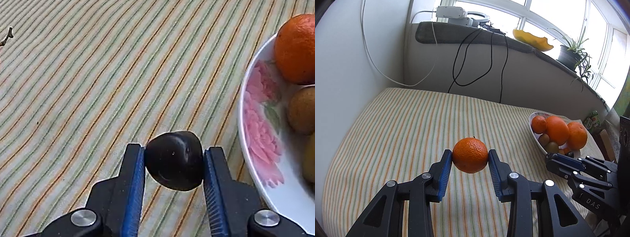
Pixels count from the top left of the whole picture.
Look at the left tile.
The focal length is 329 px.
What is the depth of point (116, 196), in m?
0.088
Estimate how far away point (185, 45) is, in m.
0.246
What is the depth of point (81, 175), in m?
0.177
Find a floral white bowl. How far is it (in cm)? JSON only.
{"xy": [256, 99], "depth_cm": 16.8}
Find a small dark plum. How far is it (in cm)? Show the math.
Location: (174, 160)
Edges: (170, 132), (177, 191)
Size in the image = sqrt((177 - 170)^2 + (191 - 132)^2) = 59 px
True size: about 2.2 cm
Distance = focal length * true size / size in the image = 329 * 2.2 / 59 = 12.3 cm
